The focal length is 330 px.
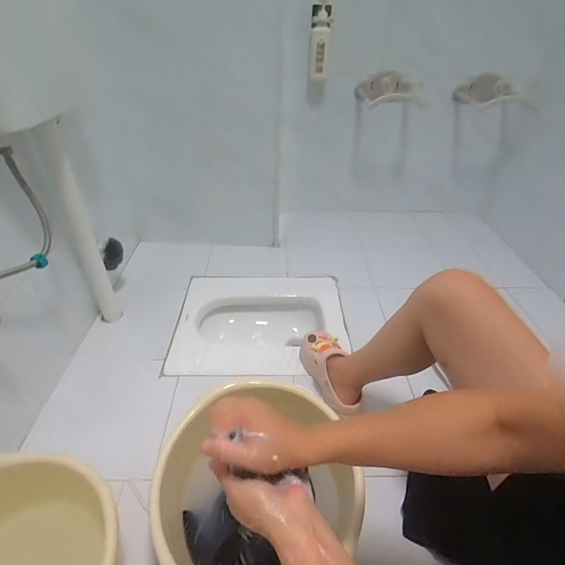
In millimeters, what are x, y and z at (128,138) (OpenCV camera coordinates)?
(-716, -665, 1522)

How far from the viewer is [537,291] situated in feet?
4.147

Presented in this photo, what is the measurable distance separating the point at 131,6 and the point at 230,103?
407mm

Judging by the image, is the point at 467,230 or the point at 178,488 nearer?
the point at 178,488

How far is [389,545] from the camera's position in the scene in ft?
2.039

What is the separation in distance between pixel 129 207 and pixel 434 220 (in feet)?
4.982

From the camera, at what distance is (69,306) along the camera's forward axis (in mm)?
892

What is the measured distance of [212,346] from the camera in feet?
3.318

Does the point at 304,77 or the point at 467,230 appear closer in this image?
the point at 304,77

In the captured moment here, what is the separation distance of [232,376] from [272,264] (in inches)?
34.52

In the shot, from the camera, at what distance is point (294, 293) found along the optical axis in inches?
46.15

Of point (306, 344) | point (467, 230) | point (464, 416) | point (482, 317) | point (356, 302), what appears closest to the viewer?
point (464, 416)

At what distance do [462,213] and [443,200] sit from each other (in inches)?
5.78

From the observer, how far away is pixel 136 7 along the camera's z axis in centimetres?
105.0

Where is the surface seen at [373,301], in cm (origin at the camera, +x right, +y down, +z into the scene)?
(31.0, 6.4, 112.9)

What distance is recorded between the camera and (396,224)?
1.833 m

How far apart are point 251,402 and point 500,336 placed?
34.4cm

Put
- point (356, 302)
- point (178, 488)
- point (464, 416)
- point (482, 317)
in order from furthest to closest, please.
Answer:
point (356, 302) → point (178, 488) → point (482, 317) → point (464, 416)

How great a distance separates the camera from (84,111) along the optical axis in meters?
1.462

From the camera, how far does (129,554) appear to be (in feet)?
1.979

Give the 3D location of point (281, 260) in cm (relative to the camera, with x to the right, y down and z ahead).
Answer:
(-0.5, -11.2, 167.5)

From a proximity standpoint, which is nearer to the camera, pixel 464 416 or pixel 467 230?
pixel 464 416

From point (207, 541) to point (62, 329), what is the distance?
629mm
